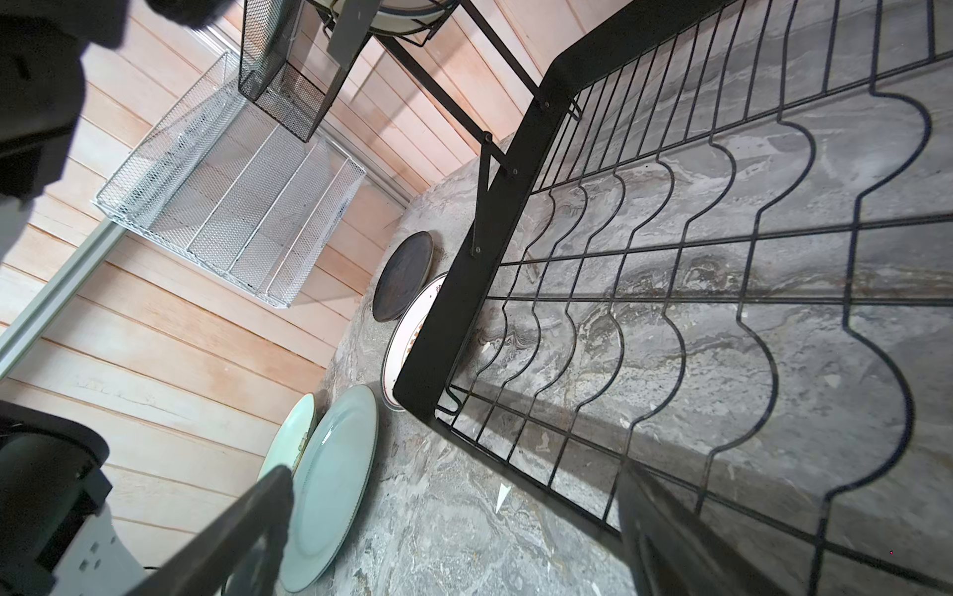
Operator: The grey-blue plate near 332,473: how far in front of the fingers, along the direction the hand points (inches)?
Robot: 9.6 in.
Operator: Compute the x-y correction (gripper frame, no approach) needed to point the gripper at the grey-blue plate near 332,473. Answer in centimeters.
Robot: 16.1 cm to the left / 32.4 cm down.
